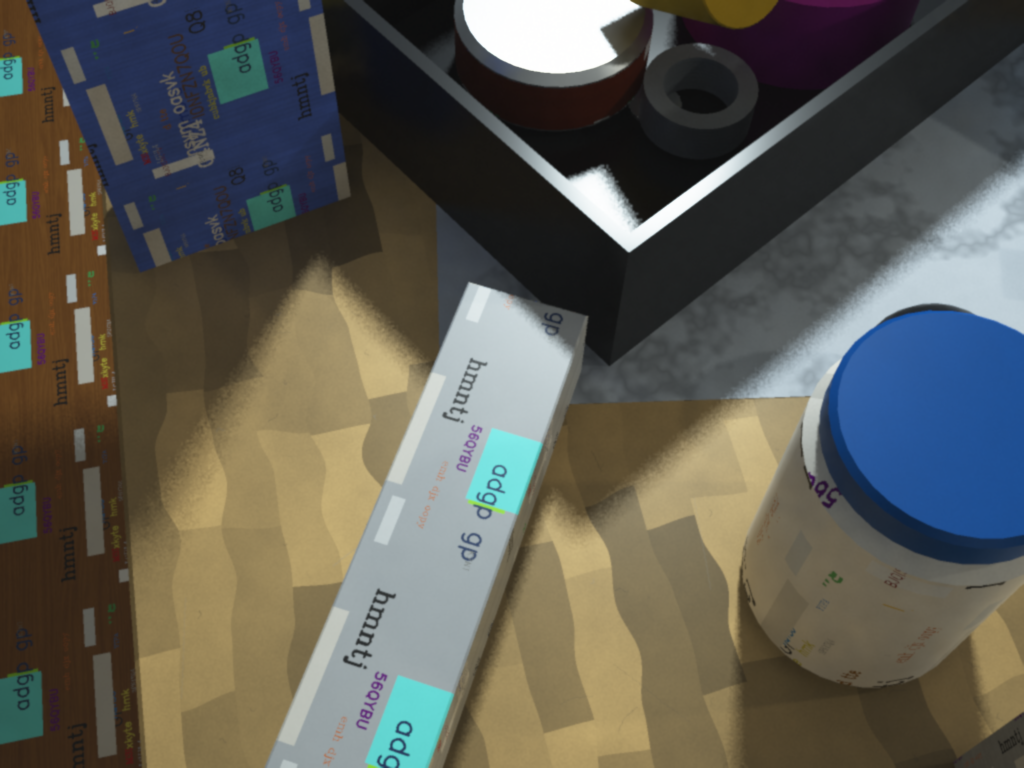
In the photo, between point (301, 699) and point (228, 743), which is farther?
point (228, 743)

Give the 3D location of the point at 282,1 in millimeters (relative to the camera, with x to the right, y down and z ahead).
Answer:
(-78, -130, 418)

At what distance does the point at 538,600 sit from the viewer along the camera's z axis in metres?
0.43

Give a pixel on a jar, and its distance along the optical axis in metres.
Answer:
(896, 502), 0.320 metres

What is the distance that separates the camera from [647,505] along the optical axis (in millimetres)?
451

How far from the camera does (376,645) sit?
38.1cm

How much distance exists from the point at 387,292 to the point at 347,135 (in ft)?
0.28

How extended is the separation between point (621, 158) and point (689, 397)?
0.12m

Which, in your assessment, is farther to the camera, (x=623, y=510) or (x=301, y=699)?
(x=623, y=510)

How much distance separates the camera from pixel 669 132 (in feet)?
1.70

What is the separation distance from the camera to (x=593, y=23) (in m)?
0.52

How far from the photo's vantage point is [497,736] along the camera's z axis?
1.339ft

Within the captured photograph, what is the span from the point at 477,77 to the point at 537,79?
3.0 centimetres

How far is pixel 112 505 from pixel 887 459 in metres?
0.91

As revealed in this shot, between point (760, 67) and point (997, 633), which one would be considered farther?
point (760, 67)

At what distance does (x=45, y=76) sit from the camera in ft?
4.48

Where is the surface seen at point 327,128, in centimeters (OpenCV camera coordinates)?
(-7.2, -9.9, 47.8)

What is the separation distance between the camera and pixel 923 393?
1.103ft
